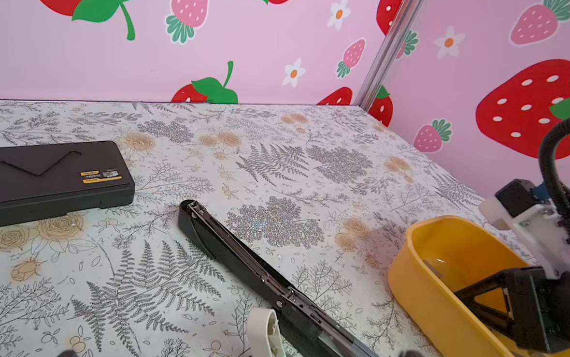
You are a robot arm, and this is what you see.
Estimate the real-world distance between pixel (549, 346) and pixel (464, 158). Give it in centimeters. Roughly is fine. It comes to 54 cm.
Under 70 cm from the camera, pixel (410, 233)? yes
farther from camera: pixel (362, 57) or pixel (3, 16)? Probably pixel (362, 57).
